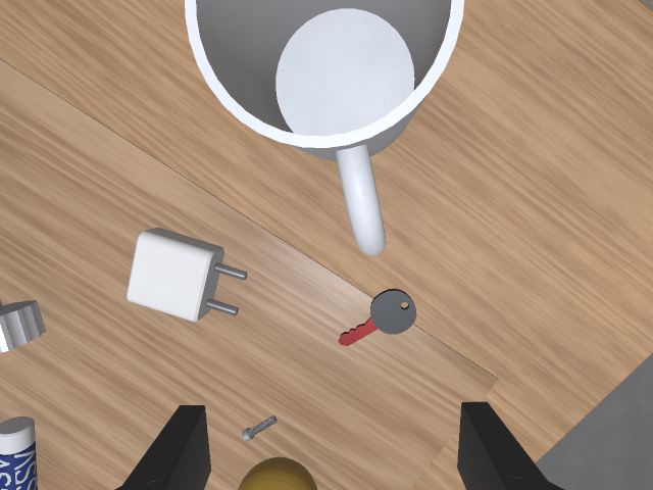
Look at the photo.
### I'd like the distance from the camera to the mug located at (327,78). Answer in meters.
Depth: 0.181 m.

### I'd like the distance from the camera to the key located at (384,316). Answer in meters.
Depth: 0.195 m.

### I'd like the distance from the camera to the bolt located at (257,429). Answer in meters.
Depth: 0.213 m.

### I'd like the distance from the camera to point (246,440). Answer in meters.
Depth: 0.213 m.

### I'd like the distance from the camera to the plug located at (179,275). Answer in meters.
Depth: 0.186 m.

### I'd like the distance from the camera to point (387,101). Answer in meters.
Depth: 0.180 m.

